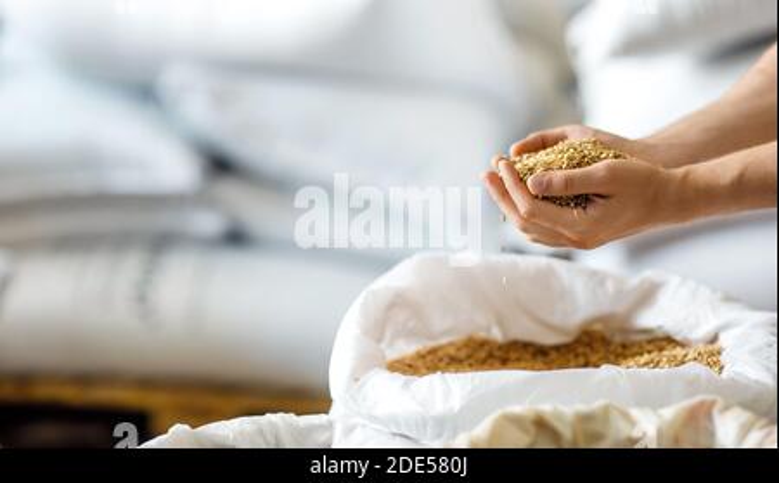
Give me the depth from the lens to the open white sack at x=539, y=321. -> 6.0 ft
